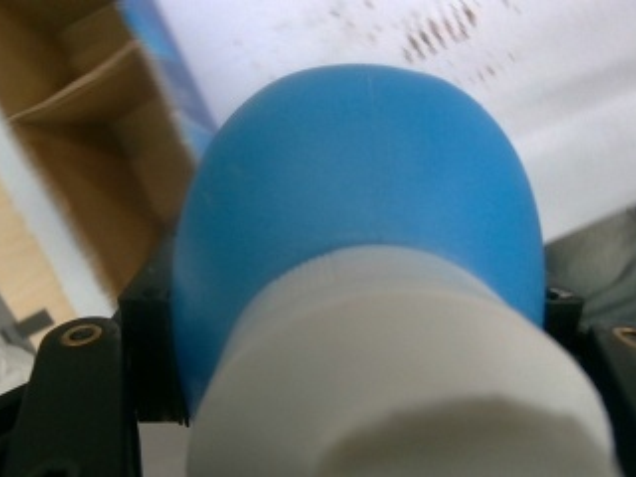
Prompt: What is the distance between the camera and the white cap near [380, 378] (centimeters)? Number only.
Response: 5.4

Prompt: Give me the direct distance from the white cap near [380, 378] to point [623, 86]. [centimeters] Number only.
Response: 50.2

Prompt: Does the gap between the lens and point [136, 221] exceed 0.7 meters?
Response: No

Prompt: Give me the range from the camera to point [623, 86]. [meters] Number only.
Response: 0.434

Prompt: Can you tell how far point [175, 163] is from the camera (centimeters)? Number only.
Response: 41.6

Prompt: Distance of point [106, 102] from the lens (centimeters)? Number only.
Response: 31.8

